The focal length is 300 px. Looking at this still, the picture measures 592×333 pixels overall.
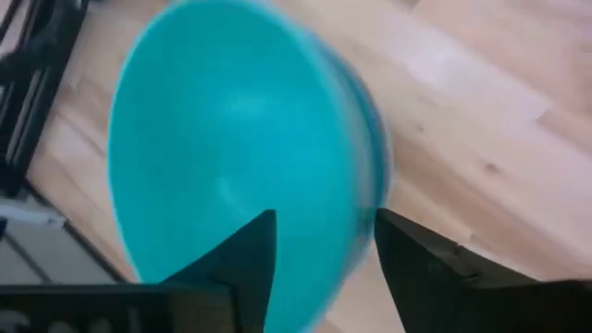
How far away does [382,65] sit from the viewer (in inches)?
11.73

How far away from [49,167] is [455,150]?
57.6 centimetres

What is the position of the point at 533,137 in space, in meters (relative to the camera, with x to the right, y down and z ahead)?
(0.211, -0.028, 0.266)

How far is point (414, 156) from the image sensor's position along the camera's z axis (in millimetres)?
299

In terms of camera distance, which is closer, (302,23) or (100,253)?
(302,23)

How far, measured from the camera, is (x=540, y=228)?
273 mm

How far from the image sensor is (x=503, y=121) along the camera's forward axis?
271 millimetres

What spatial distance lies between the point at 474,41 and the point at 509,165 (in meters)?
0.118

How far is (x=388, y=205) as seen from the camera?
314 mm

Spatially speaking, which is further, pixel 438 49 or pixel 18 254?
pixel 18 254

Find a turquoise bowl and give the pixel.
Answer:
(231, 139)

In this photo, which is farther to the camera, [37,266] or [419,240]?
[37,266]

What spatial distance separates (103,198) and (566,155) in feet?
1.828

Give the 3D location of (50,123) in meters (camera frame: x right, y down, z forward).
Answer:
(-0.380, -0.069, 0.457)

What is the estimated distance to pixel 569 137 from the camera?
0.845ft

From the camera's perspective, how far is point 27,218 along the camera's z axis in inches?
17.49

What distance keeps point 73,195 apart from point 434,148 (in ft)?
1.686

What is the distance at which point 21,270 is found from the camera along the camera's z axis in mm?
530
